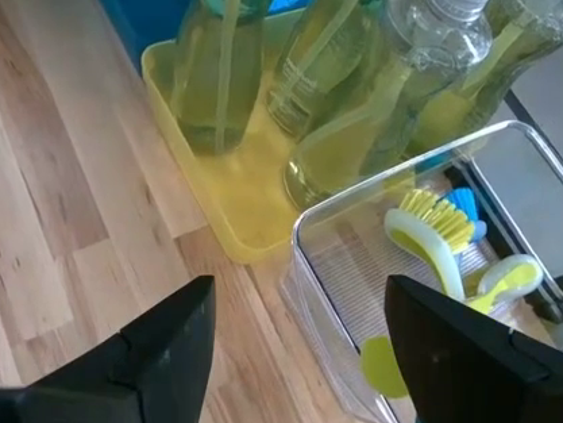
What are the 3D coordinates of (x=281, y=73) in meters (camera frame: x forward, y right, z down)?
(0.374, 0.000, -0.117)

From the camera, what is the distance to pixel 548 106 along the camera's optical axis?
5.917ft

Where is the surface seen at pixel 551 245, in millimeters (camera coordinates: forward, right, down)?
(388, 236, 30)

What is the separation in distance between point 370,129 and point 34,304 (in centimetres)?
26.9

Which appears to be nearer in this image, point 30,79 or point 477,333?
point 477,333

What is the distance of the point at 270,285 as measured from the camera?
1.174 ft

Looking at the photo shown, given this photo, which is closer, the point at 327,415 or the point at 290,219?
the point at 327,415

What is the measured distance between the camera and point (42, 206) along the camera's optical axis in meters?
0.334

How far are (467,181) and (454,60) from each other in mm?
208

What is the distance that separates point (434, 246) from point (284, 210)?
5.11 inches

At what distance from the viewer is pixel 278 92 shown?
392mm

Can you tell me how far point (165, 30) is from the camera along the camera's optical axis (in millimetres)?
429

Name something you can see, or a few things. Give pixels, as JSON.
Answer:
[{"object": "clear bin", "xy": [528, 143]}]

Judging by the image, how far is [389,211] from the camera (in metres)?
0.352

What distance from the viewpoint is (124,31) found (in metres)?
0.402

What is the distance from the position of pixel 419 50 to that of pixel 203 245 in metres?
0.217

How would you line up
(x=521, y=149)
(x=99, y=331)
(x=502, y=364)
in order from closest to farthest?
(x=502, y=364), (x=99, y=331), (x=521, y=149)

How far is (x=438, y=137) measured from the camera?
1.123ft
